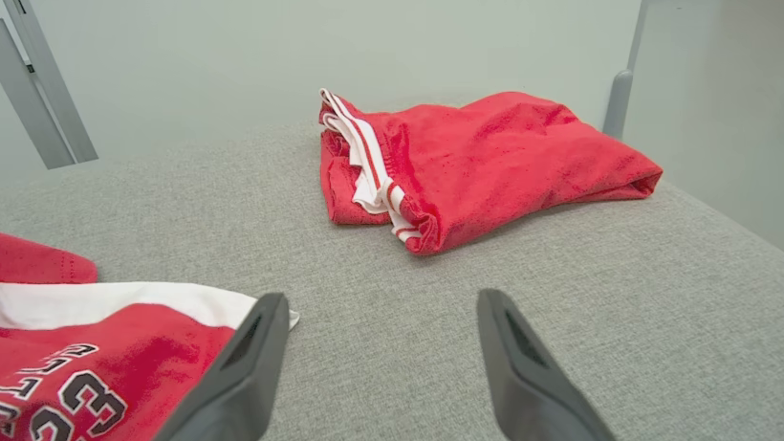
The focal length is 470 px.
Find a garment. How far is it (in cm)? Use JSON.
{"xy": [439, 170], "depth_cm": 30.1}
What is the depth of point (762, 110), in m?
1.854
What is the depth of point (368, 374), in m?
0.215
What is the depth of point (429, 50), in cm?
77.8
